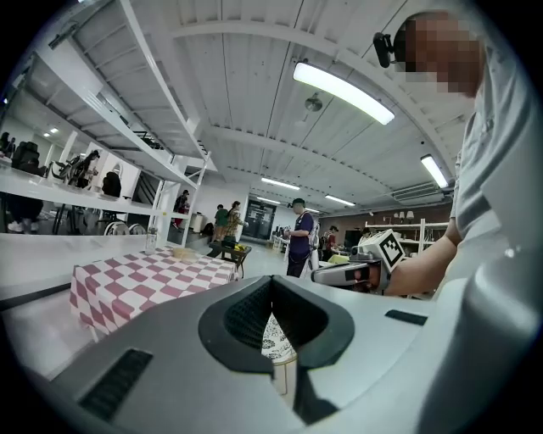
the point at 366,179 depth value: 2.8 metres
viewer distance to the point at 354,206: 4.5 metres
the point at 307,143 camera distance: 2.4 metres
